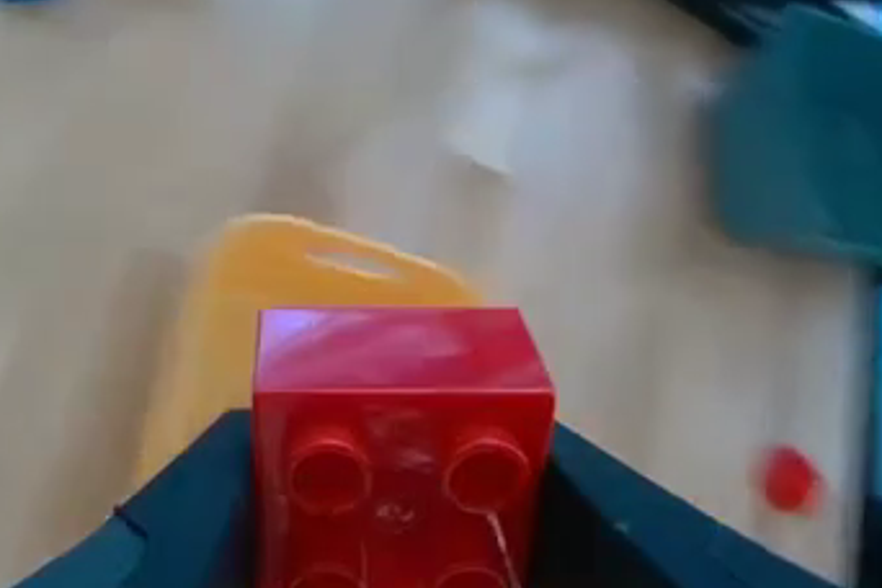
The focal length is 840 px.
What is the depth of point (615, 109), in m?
0.557
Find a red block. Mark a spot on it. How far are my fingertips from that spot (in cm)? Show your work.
Where the fingertips would meet: pixel (397, 455), depth ≈ 11.0 cm
Red block: pixel (401, 390), depth ≈ 8.7 cm
Forward = object depth - fingertip depth = 8.7 - 11.0 = -2.3 cm
Right of the fingertips ≈ -0.2 cm
Down from the fingertips ≈ -1.1 cm
Straight-line distance = sqrt(forward^2 + right^2 + down^2) = sqrt((-2.3)^2 + (-0.2)^2 + (-1.1)^2) = 2.6 cm
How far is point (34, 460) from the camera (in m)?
0.362
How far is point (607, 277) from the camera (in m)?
0.526
